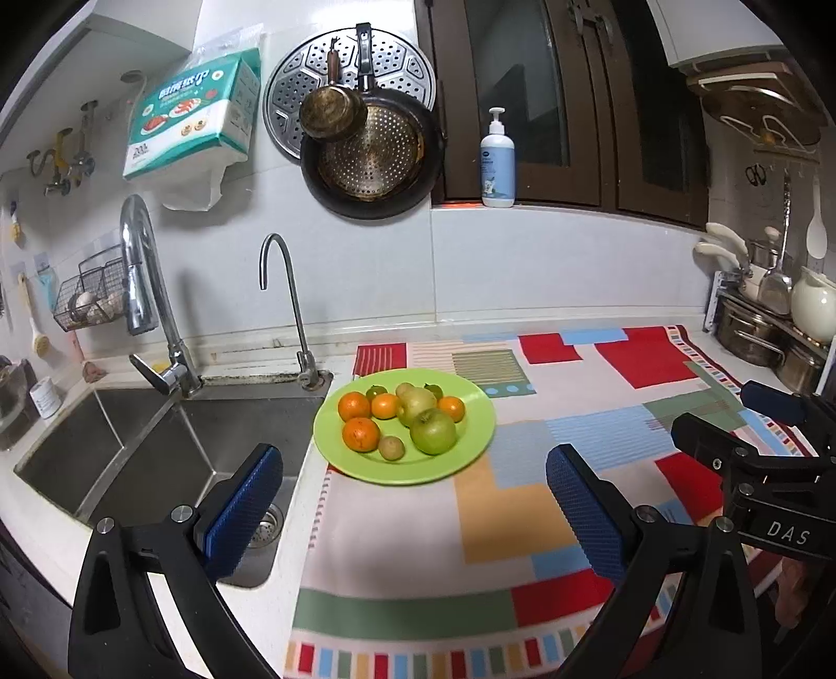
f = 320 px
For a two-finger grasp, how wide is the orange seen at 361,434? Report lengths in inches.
Roughly 1.6 in.

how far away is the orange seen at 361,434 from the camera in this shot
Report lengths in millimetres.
It's roughly 334 mm from the lens.

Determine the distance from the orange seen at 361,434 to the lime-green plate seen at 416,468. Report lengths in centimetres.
Roughly 6.9 cm.

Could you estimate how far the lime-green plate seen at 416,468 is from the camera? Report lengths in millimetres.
About 313 mm from the camera.

